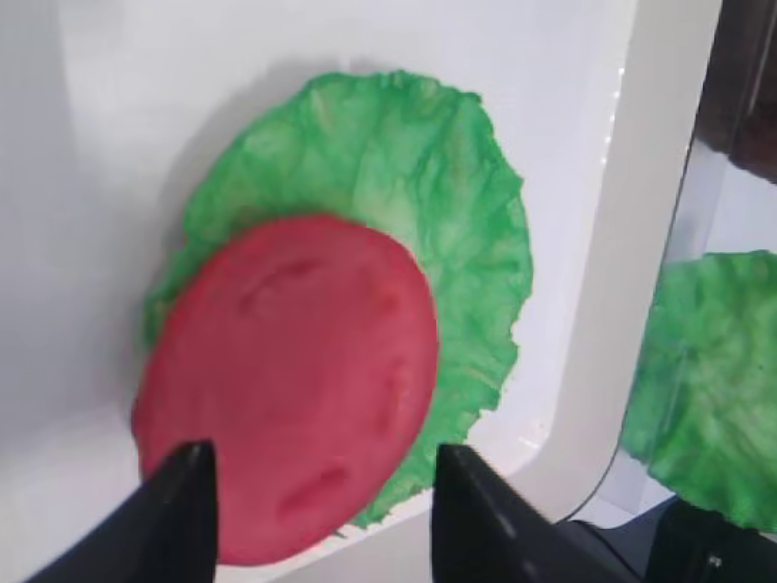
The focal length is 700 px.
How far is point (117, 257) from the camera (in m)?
0.155
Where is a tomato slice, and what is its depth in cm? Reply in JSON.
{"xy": [292, 384], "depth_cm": 14.4}
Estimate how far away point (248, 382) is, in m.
0.142
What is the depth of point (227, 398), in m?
0.142
